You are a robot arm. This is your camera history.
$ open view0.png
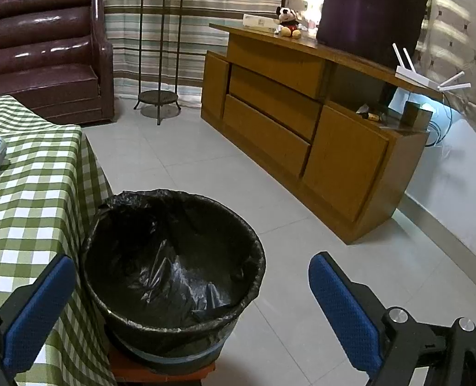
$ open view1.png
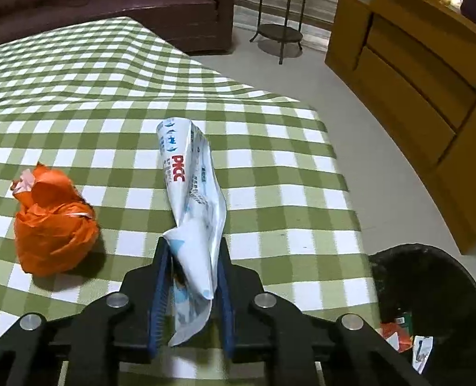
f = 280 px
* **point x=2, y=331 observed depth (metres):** 0.1
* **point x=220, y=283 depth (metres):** 0.1
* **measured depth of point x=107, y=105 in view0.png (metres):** 1.6
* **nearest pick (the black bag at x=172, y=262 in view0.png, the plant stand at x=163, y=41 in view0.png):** black bag
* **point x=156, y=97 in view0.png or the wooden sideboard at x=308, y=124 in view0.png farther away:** point x=156, y=97 in view0.png
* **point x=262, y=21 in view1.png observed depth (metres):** 1.6
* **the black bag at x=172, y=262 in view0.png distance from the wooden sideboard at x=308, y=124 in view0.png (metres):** 0.9
